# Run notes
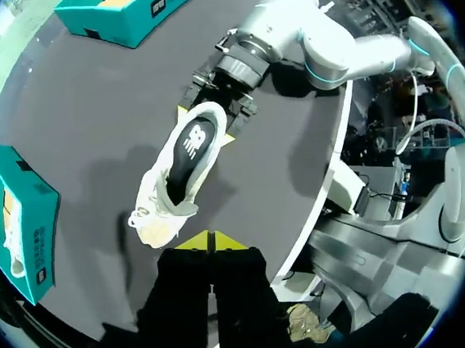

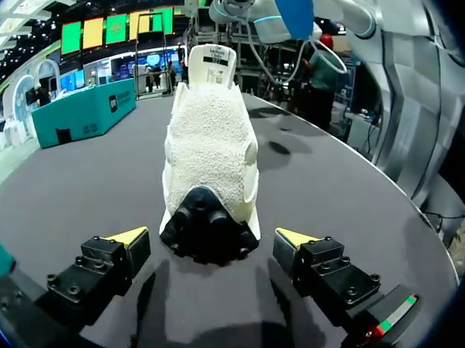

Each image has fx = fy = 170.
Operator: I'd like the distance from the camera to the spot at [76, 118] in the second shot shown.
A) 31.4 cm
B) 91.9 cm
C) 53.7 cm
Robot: A
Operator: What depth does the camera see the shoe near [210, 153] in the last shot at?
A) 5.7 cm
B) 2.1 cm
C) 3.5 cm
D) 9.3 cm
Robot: D
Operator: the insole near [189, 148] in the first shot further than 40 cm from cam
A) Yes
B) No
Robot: B
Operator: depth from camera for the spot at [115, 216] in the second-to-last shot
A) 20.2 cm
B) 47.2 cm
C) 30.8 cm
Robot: C
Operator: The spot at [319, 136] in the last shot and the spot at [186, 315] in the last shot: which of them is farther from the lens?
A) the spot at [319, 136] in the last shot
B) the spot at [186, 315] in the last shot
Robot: A
